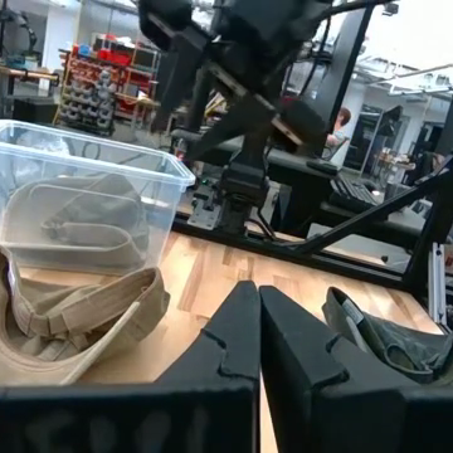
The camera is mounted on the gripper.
(1) Say how far the tool tip is from the tan hat at column 18, row 332. Round it. Reply in plain English.
Solution: The gap between the jaw tips and the tan hat at column 18, row 332 is about 30 cm.
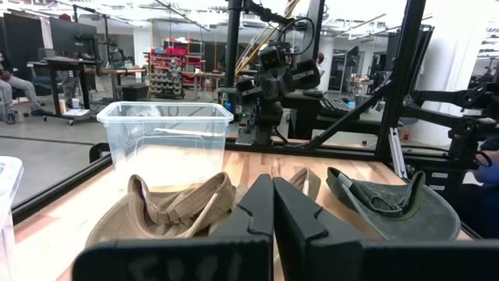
(2) Say how far the tool tip is from the tan hat at column 151, row 215. Round it. Reply in plain English.
Solution: The gap between the jaw tips and the tan hat at column 151, row 215 is about 32 cm.
